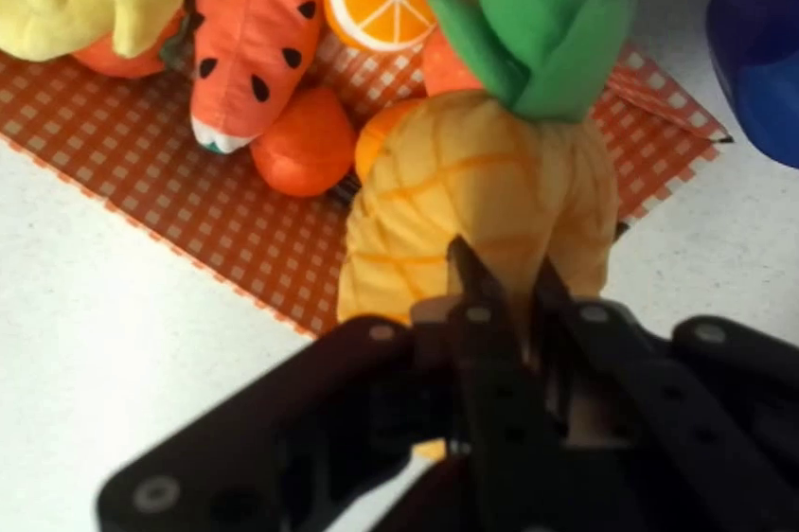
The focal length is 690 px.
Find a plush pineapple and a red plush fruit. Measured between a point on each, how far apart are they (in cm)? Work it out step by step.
Plush pineapple: at (489, 174), depth: about 15.7 cm
Red plush fruit: at (305, 146), depth: about 30.7 cm
Difference across the image: about 5.7 cm
Depth difference = 30.7 - 15.7 = 15.0 cm
Straight-line distance = sqrt(difference across the image^2 + depth difference^2) = sqrt(5.7^2 + 15.0^2) = 16.0 cm
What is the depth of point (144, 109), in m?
0.32
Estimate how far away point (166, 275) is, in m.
0.42
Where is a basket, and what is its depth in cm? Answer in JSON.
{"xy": [98, 127], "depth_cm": 29.6}
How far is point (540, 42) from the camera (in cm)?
15.7
